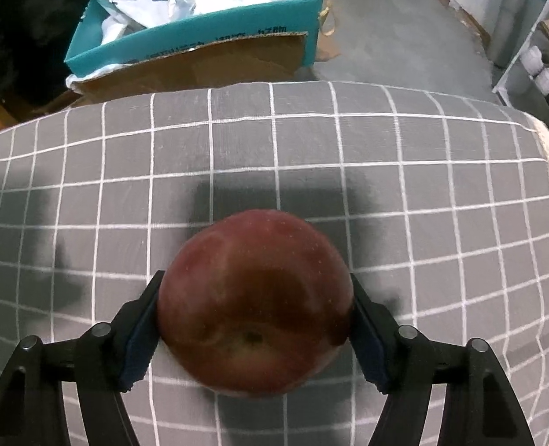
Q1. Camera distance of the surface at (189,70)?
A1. roughly 31.6 cm

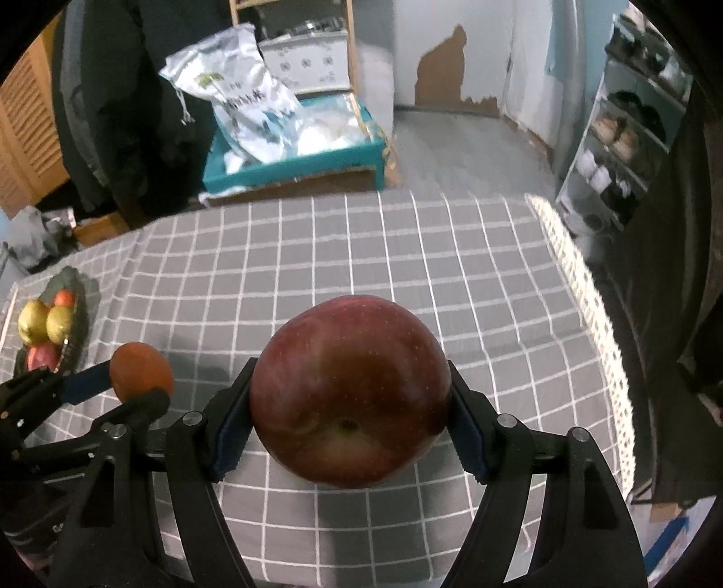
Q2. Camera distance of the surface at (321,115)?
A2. roughly 45.8 cm

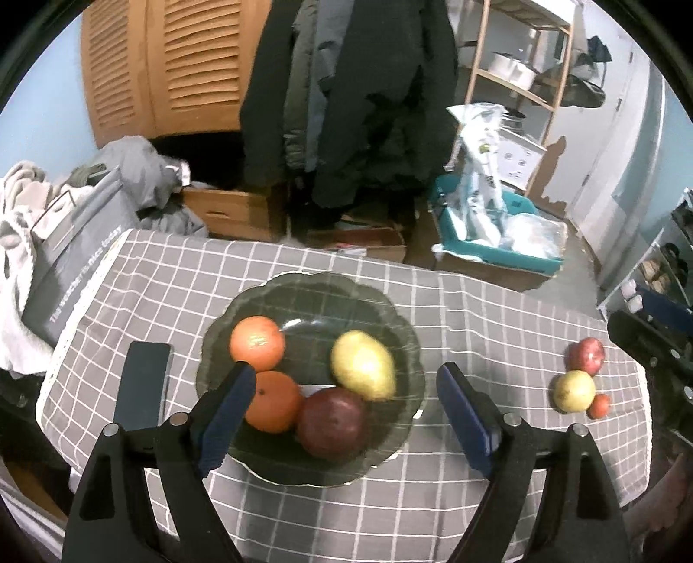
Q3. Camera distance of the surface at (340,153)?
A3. roughly 47.3 cm

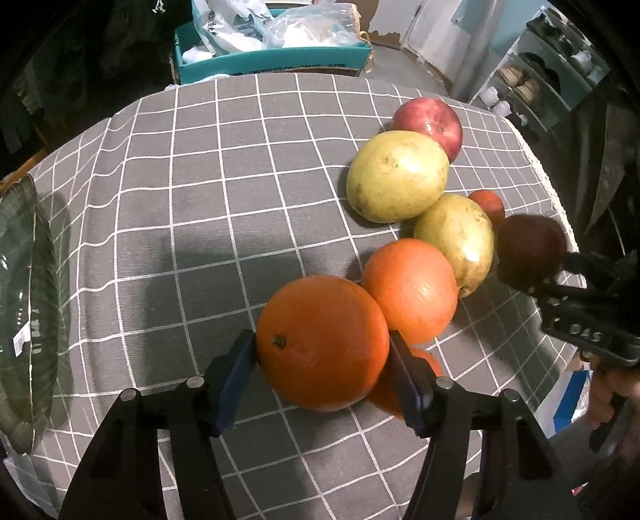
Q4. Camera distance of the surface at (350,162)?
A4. roughly 20.2 cm

